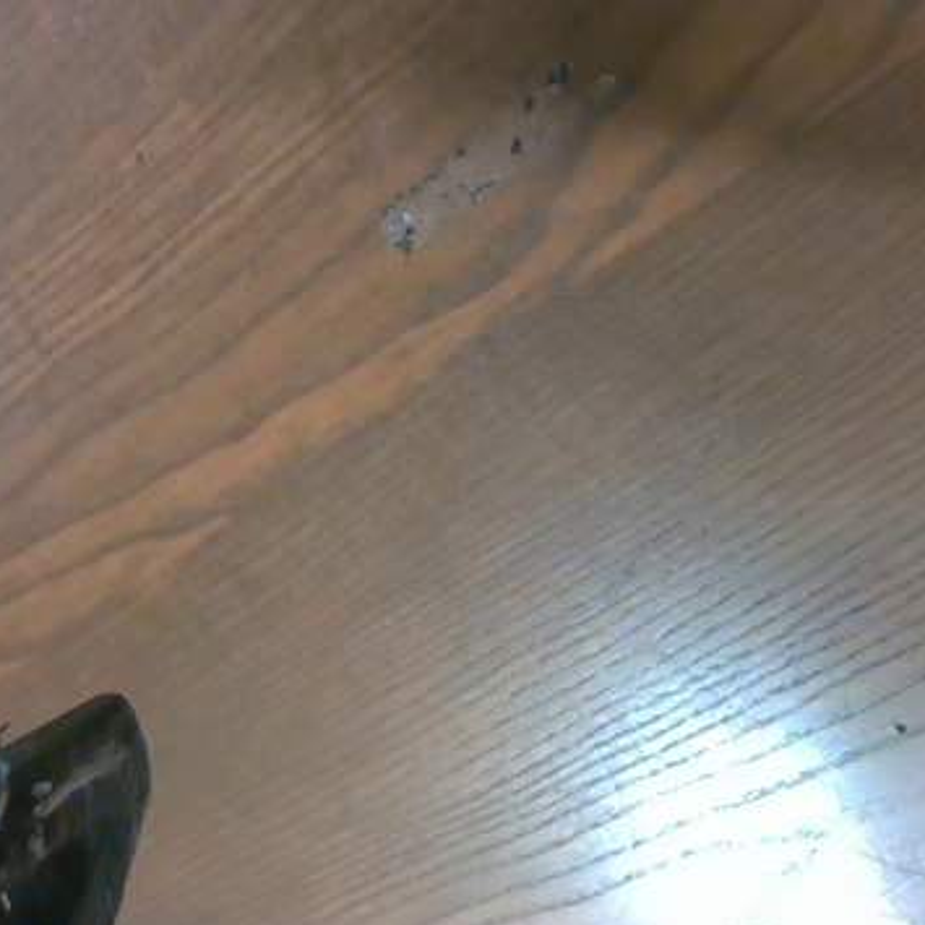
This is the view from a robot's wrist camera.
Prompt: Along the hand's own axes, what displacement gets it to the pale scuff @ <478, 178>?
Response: Left by 2.1 centimeters, up by 4.5 centimeters and forward by 19.2 centimeters

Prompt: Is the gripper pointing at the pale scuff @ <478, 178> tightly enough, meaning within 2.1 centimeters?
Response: No

